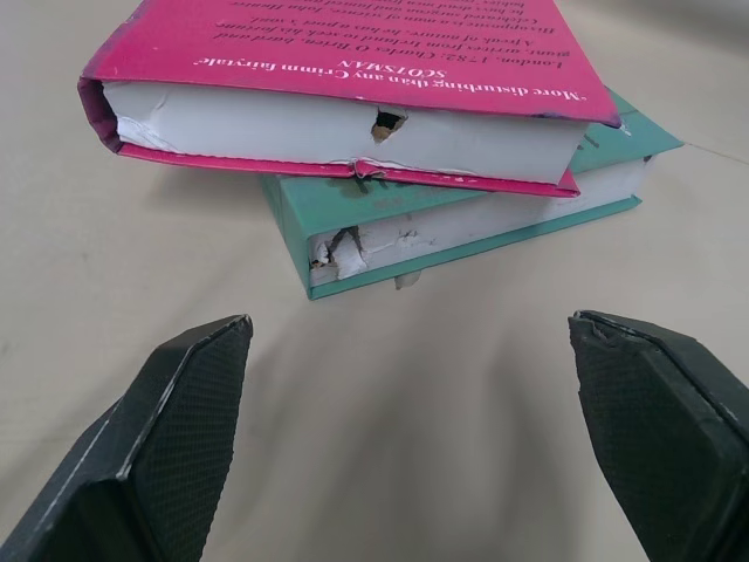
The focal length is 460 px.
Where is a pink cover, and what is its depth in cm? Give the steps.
Position in the image: (506, 57)
Edge pixels: (81, 83), (600, 83)
Span in the image = 600 - 81 = 519 px
Actual span ≈ 15.7 cm
Distance = focal length * actual span / span in the image = 460 * 15.7 / 519 = 13.9 cm
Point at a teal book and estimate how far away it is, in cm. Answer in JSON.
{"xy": [355, 233], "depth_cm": 14.8}
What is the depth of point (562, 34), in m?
0.170
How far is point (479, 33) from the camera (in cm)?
16.3
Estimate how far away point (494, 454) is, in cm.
12.3
